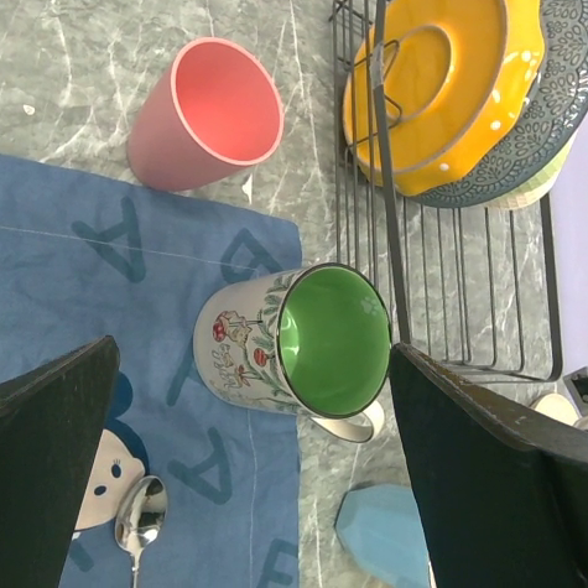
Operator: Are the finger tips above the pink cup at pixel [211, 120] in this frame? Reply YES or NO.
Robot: NO.
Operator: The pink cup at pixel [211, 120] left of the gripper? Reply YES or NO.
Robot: YES
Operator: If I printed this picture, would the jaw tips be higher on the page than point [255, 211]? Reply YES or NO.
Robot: NO.
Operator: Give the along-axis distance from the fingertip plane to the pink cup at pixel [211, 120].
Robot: About 239 millimetres along the axis.
